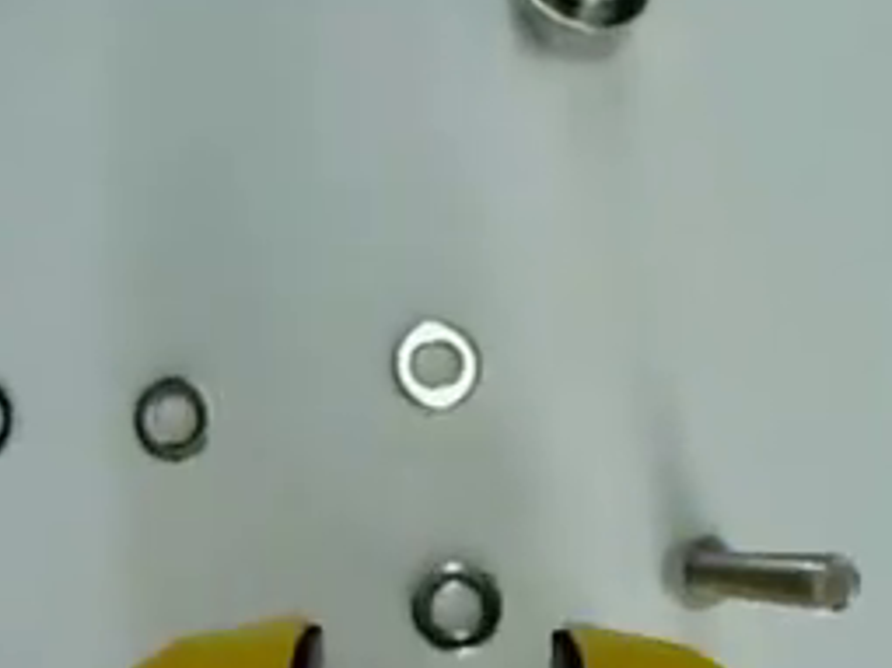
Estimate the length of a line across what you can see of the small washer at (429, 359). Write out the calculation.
Real span ≈ 1.9 cm
Opposite edges: (405, 335), (467, 397)
Span in pixels = √((467 − 405)² + (397 − 335)²) = 88 px
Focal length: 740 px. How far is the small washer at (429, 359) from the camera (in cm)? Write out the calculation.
Depth = focal length × real span / span in pixels = 740 × 1.9 / 88 = 16.0 cm
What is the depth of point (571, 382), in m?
0.162
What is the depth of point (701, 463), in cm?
15.6
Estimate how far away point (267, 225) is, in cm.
17.3
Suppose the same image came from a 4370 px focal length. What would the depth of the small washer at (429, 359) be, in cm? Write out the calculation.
Depth = focal length × real span / span in pixels = 4370 × 1.9 / 88 = 94.4 cm
